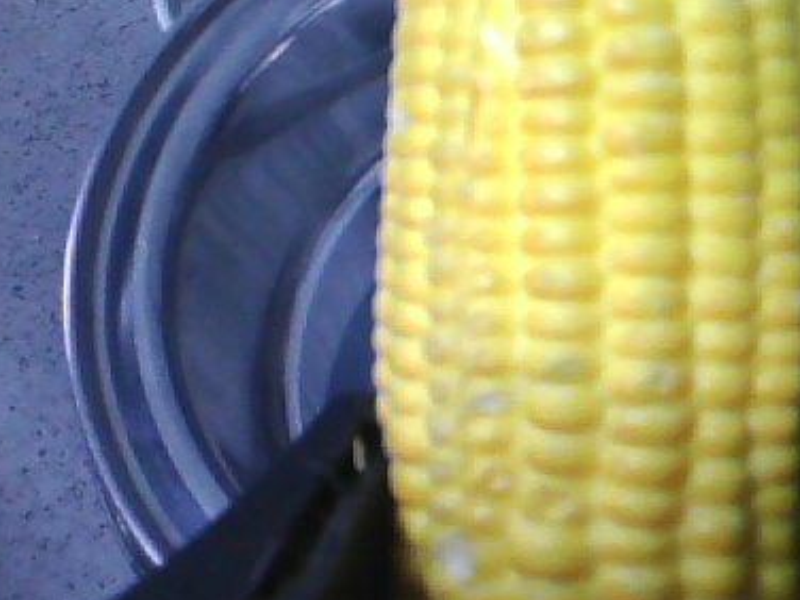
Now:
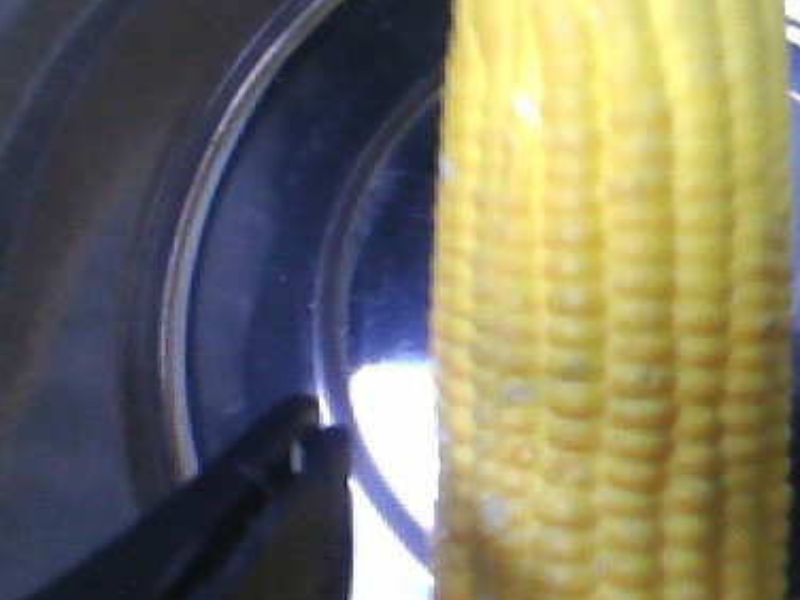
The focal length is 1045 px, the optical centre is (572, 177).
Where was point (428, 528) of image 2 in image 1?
hidden
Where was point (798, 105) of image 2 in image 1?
hidden
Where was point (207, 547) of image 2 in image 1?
on the gripper
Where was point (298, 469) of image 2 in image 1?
on the gripper
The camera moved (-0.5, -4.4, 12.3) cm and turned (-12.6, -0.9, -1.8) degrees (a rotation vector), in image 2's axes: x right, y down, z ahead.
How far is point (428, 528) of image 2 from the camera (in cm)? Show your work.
In image 1: hidden, so can't triangulate
Depth ≈ 16.4 cm
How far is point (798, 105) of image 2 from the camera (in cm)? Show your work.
In image 1: hidden, so can't triangulate
Depth ≈ 21.0 cm
